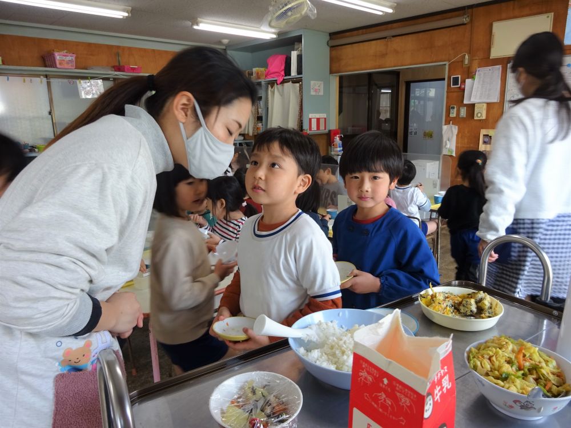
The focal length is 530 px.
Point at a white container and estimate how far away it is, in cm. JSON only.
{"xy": [457, 320], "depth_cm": 123.0}
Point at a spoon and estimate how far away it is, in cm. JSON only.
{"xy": [280, 329], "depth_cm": 110.3}
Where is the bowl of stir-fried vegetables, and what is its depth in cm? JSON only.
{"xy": [460, 307], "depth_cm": 128.2}
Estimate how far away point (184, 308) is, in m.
1.833
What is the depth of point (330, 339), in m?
1.099
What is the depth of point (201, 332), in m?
1.906
